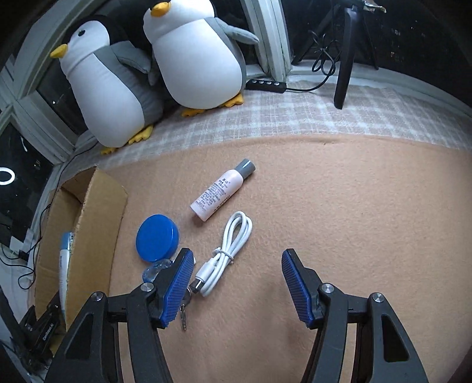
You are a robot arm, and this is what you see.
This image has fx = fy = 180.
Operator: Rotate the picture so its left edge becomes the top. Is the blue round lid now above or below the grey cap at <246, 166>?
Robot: above
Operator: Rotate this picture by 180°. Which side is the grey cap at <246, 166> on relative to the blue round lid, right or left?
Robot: left
